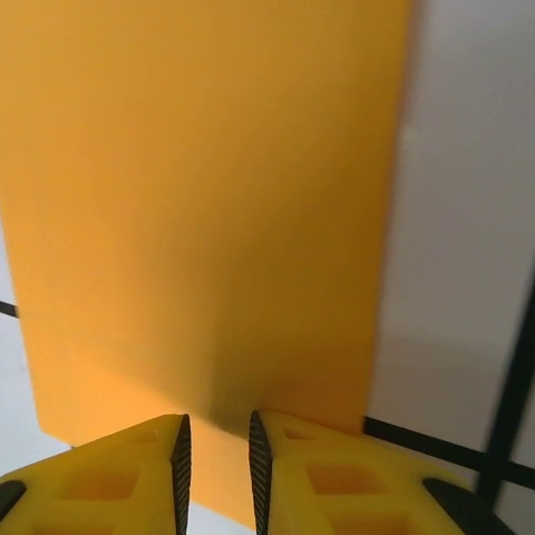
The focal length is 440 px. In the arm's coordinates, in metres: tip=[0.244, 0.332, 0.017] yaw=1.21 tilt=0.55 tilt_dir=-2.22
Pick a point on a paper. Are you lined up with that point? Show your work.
Paper: at (191, 202)
Where the gripper would land: (231, 423)
Gap right in the image ≈ -0.007 m
Gap up in the image ≈ 0.049 m
Image right, in the arm's axes = (cos(yaw), sin(yaw)) = (cos(1.21), sin(1.21)) = (0.353, 0.936)
Image up, in the arm's axes = (-sin(yaw), cos(yaw)) = (-0.936, 0.353)
Move = gap right × image right + gap up × image up = -0.007 × (0.353, 0.936) + 0.049 × (-0.936, 0.353) = (-0.048, 0.011) m
Target = tip + move = (0.244, 0.332) + (-0.048, 0.011) = (0.196, 0.343) m
Distance to move = √((-0.048)² + 0.011²) = 0.049 m
Lined up (within 0.02 m)? 0.049 ≥ 0.02, so no
